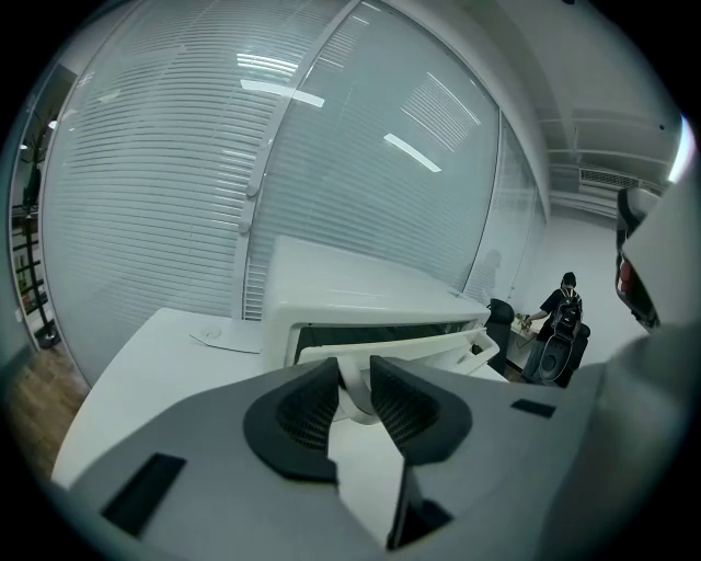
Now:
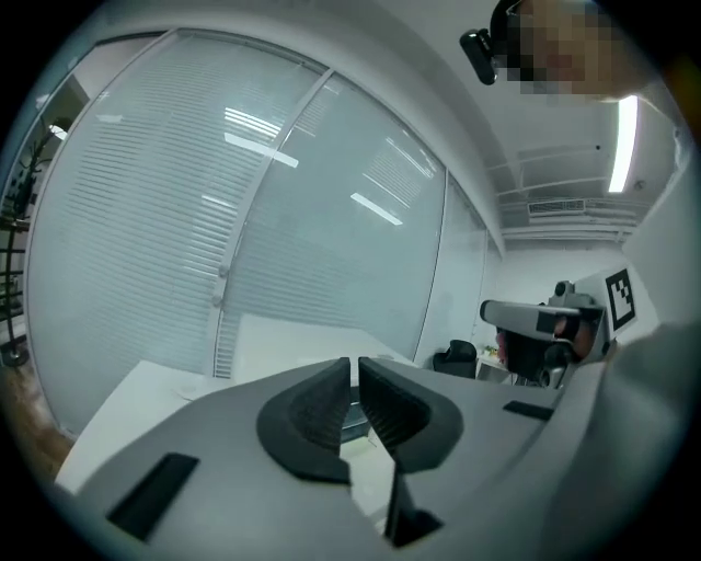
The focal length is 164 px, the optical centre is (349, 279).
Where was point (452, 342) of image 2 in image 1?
[492, 301]
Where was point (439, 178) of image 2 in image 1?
[492, 117]
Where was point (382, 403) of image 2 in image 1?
on the gripper
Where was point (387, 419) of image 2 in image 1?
on the gripper
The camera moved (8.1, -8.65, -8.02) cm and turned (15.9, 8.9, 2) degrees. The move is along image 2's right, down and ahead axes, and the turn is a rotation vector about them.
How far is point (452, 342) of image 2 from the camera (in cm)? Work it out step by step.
Match in image 1: (492, 301)
Lens distortion: too large to triangulate
Estimated depth ≈ 109.3 cm
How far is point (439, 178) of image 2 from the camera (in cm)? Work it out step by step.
Match in image 1: (492, 117)
Lens distortion: too large to triangulate
Estimated depth ≈ 101.5 cm
